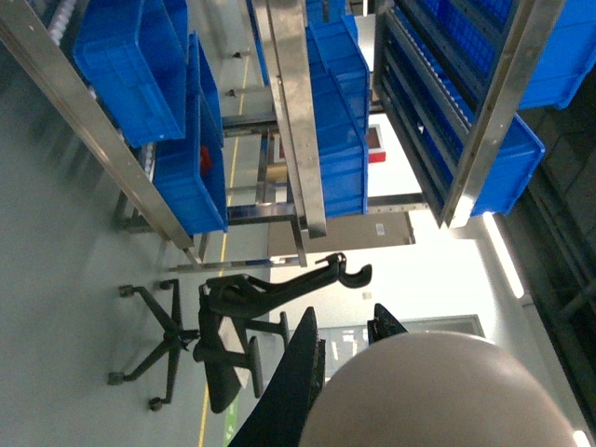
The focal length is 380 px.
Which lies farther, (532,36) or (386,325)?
(532,36)

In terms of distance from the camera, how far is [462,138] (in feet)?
4.193

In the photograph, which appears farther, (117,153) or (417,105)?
(417,105)

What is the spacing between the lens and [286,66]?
36.29 inches

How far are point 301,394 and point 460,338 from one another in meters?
0.032

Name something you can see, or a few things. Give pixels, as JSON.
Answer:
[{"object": "office chair", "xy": [243, 317]}]

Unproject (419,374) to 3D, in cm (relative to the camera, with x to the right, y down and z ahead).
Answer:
(1.9, 2.5, 6.5)

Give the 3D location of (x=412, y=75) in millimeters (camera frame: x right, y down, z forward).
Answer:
(471, -705, 1683)

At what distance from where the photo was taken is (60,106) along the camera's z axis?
996mm

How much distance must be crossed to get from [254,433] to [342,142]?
1196 millimetres

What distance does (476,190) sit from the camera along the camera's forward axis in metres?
1.320

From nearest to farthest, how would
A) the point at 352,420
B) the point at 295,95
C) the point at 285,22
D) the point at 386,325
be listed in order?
1. the point at 352,420
2. the point at 386,325
3. the point at 285,22
4. the point at 295,95

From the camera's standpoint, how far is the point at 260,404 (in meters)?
0.072

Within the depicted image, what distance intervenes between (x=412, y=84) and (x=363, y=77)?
9.44 inches

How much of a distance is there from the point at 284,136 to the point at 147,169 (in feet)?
1.717

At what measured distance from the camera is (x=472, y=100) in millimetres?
1170

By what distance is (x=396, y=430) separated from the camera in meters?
0.058

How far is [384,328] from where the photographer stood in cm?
10.0
